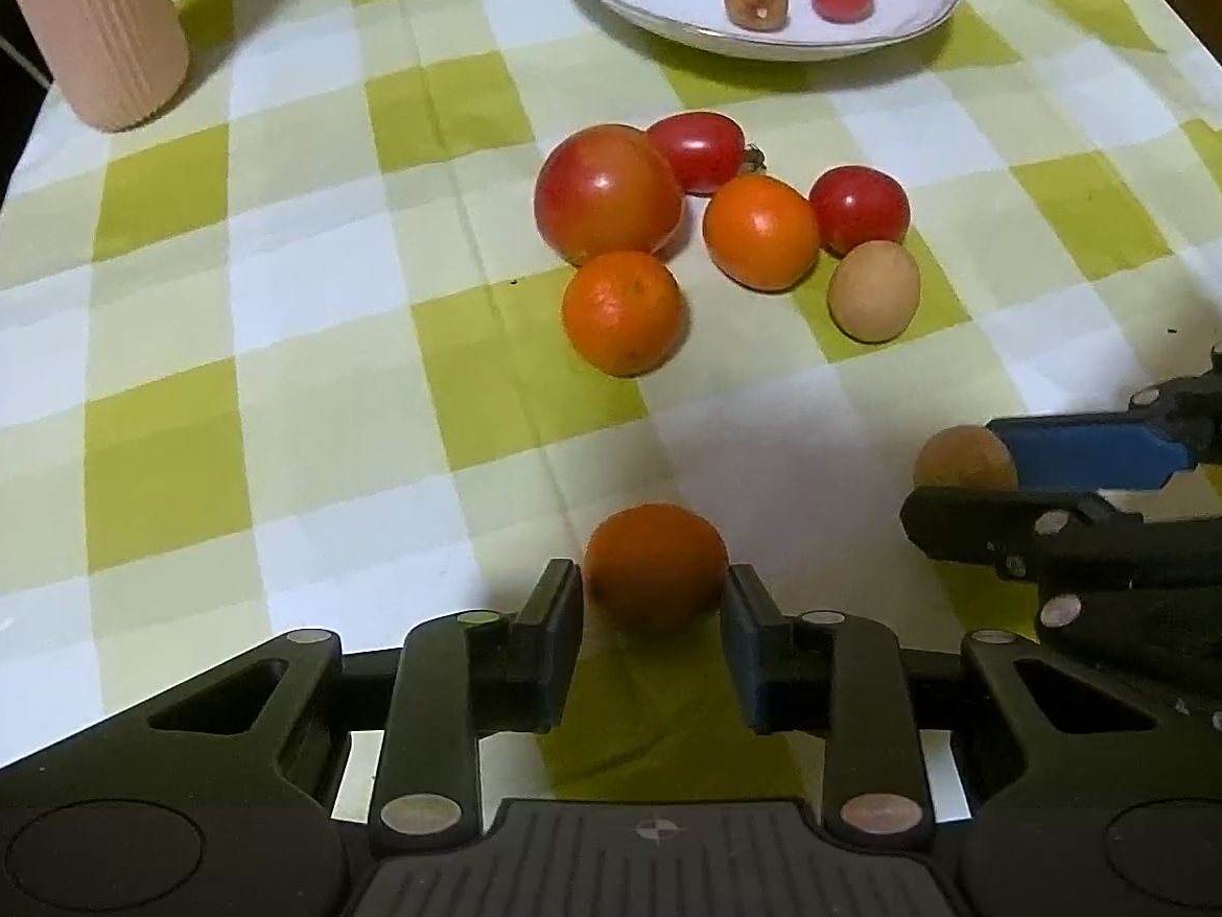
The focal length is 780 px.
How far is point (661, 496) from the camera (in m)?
0.201
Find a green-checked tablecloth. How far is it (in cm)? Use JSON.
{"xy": [294, 377], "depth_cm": 20.6}
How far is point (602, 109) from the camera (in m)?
0.269
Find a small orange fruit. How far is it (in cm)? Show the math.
Pixel: (656, 565)
Edge pixels: (639, 505), (673, 633)
Apparent size = √((673 - 639)² + (633 - 505)²) = 132 px
True size ≈ 2.6 cm
Distance = focal length × true size / apparent size = 780 × 2.6 / 132 = 15.4 cm
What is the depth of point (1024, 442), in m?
0.177
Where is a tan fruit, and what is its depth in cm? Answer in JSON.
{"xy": [873, 290], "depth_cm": 21.4}
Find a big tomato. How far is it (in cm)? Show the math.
Pixel: (609, 191)
Edge pixels: (533, 205), (677, 180)
Apparent size = √((677 - 533)² + (205 - 180)²) = 146 px
True size ≈ 4.1 cm
Distance = focal length × true size / apparent size = 780 × 4.1 / 146 = 21.9 cm
